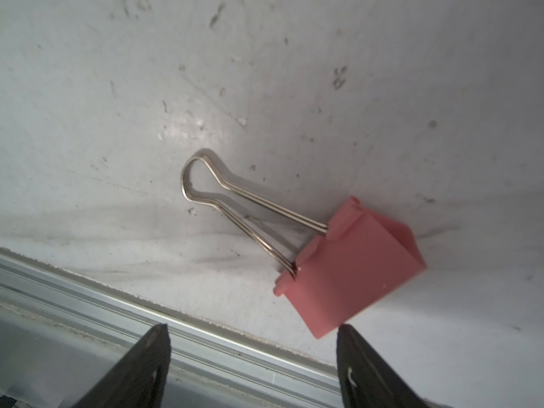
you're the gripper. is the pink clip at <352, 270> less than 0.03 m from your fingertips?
no

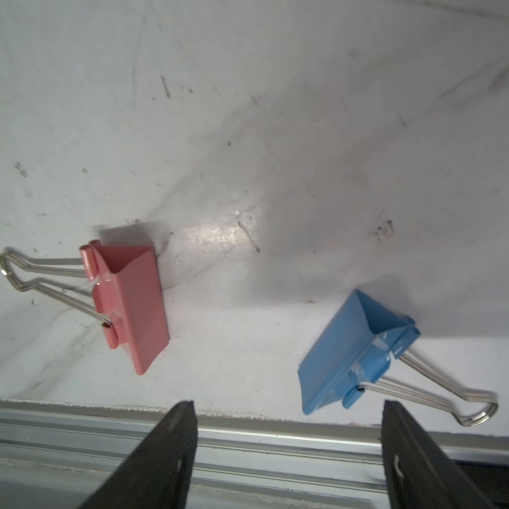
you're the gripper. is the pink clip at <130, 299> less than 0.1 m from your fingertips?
yes

